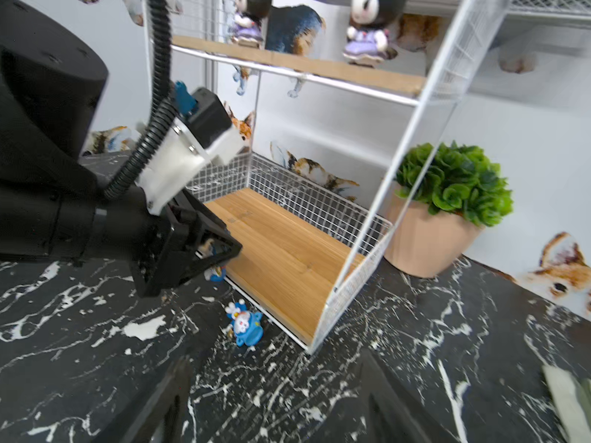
**Question:** How far ahead of your fingertips is the bottom board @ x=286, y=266, counting only the way the gripper faces? In centimetres, please.
**Answer:** 23.7

**Question:** Estimate the straight-line distance from the gripper tips to the cat toy @ x=244, y=319. In centimetres, please.
**Answer:** 18.1

**Question:** Do I correct left or right to get aligned with the bottom board?
**Answer:** right

